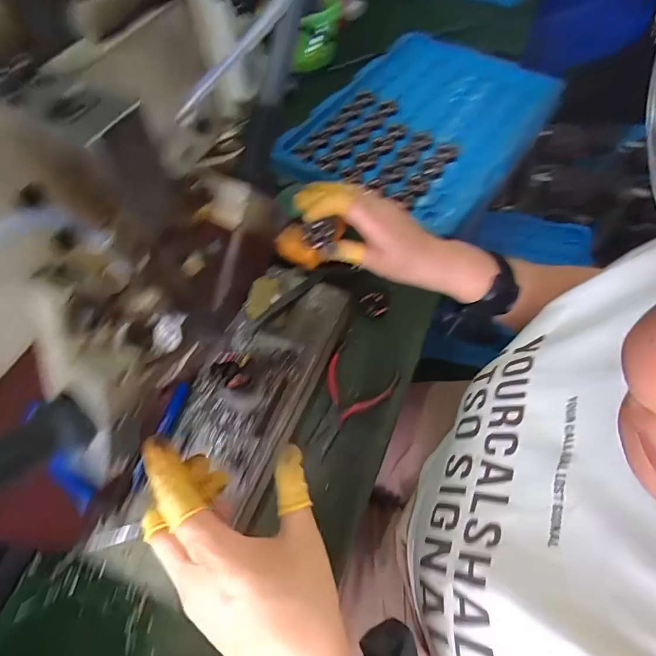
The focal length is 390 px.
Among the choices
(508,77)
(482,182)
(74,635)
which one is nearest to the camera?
(74,635)

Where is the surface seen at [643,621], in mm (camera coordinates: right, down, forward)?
(131, 121, 163)

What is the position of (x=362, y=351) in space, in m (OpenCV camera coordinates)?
(0.038, 0.026, 0.443)

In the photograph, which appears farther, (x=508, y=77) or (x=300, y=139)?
(x=508, y=77)

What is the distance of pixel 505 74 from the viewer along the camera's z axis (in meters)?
0.639

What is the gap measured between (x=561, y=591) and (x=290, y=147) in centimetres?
52.9

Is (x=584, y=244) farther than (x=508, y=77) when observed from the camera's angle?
Yes

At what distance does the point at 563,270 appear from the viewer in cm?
42.4

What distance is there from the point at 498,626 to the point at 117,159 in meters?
0.287

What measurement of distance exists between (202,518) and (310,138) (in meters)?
0.499

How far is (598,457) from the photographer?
227 millimetres

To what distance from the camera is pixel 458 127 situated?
582 millimetres

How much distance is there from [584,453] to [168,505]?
0.785 feet

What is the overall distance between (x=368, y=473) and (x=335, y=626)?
17.3 centimetres

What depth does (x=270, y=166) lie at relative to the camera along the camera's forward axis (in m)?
0.540

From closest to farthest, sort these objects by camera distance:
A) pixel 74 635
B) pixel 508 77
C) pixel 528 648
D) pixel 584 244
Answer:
pixel 528 648 → pixel 74 635 → pixel 508 77 → pixel 584 244

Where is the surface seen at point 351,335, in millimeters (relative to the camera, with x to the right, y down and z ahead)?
(26, 8, 436)

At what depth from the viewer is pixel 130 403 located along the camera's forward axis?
16.4cm

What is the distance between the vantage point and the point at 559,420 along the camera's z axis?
26.1 cm

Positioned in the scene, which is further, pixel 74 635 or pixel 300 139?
pixel 300 139

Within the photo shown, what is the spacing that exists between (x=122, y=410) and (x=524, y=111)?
2.287 feet

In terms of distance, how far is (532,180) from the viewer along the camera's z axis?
82.5 cm

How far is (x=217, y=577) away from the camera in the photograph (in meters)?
0.194
